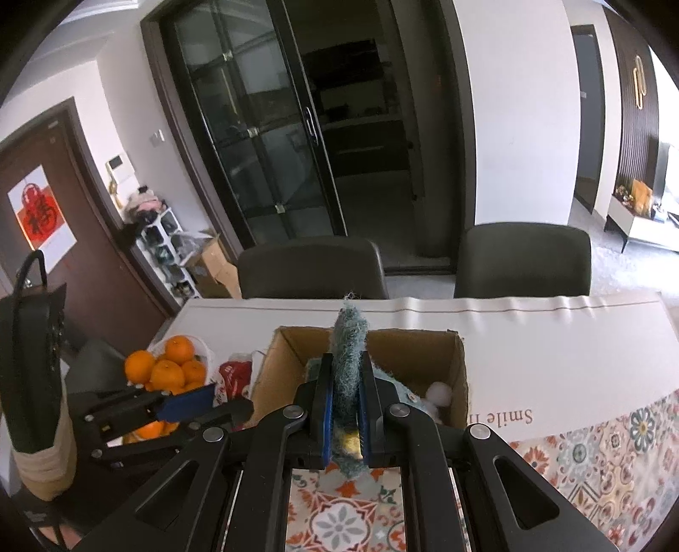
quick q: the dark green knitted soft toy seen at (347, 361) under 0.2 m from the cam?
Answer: Yes.
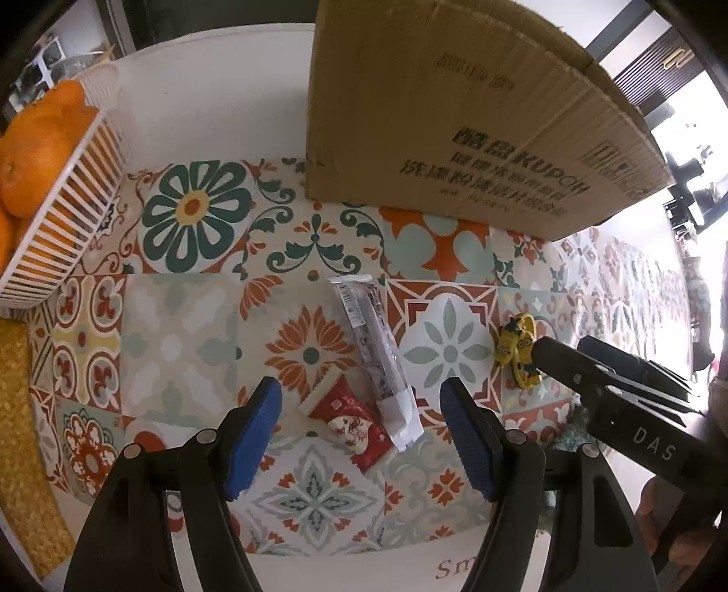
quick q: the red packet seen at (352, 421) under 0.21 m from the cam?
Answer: Yes.
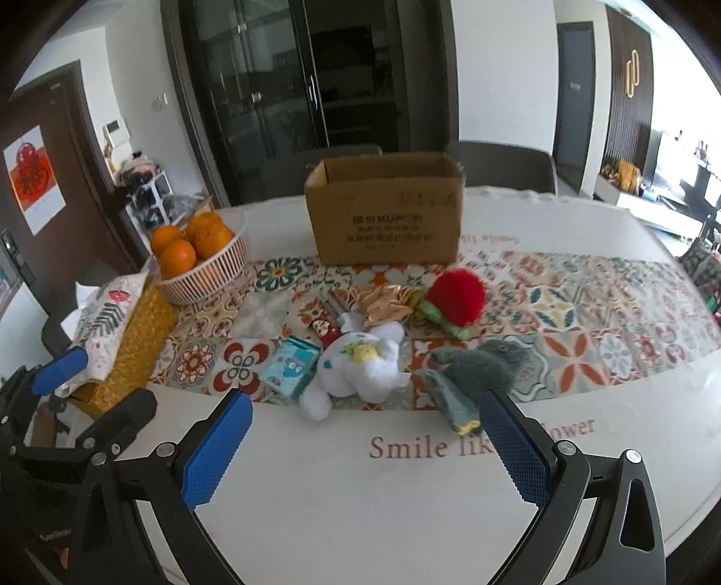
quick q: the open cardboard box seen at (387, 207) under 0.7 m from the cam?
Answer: Yes.
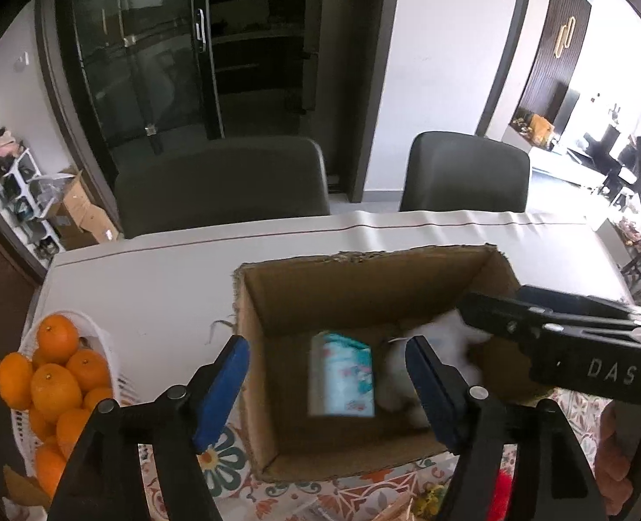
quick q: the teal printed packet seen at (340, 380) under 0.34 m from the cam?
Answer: Yes.
